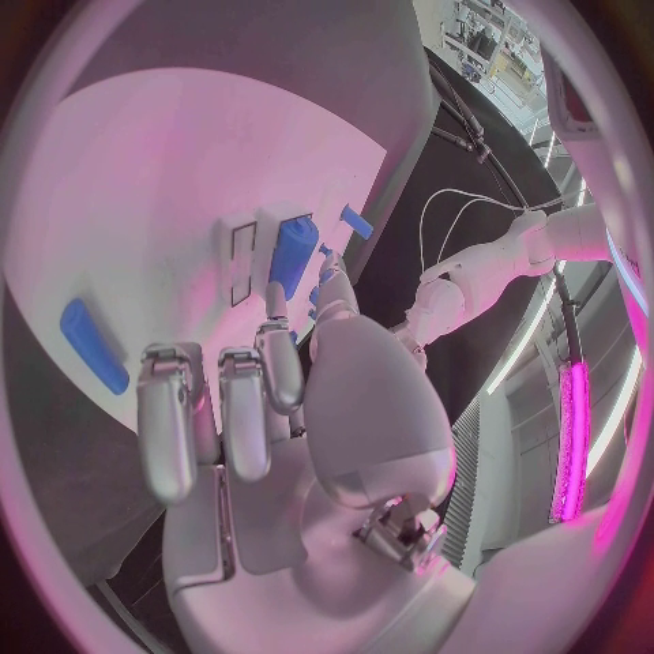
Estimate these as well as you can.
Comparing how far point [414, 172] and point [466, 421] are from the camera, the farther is point [466, 421].
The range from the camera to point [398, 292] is 71.7 centimetres.
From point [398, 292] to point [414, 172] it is 38.0 centimetres.
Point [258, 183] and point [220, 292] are 6.8 centimetres apart.
